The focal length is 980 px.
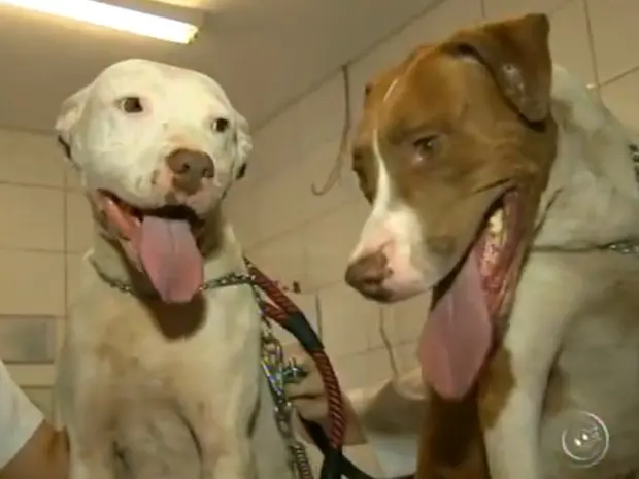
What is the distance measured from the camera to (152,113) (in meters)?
1.33

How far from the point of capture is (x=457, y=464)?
1.19 m

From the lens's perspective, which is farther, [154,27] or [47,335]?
[47,335]

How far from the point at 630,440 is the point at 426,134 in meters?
0.41

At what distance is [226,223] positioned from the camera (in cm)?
140

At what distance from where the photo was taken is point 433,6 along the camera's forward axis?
87.0 inches

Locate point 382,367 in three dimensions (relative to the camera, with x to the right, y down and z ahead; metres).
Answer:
(0.15, 0.30, 2.26)

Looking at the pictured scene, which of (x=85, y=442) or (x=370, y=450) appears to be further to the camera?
(x=370, y=450)

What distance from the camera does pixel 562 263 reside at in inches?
44.4

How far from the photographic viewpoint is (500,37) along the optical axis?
3.64ft

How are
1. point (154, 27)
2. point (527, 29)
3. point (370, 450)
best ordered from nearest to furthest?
point (527, 29)
point (370, 450)
point (154, 27)

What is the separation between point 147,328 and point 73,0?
1023 mm

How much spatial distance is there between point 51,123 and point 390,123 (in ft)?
6.03

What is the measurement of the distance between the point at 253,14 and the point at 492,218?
126 centimetres

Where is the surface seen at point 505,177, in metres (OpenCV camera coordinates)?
(0.20, -0.07, 1.05)

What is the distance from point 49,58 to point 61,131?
102 centimetres

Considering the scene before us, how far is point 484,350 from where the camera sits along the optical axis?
1060 mm

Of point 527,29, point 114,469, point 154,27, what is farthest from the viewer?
point 154,27

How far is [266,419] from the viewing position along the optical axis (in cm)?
137

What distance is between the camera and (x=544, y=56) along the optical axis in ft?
3.59

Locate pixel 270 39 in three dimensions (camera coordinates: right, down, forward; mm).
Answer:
(-116, -472, 2314)

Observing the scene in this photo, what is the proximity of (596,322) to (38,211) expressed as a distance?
1.98 metres

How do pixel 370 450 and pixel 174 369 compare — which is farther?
pixel 370 450
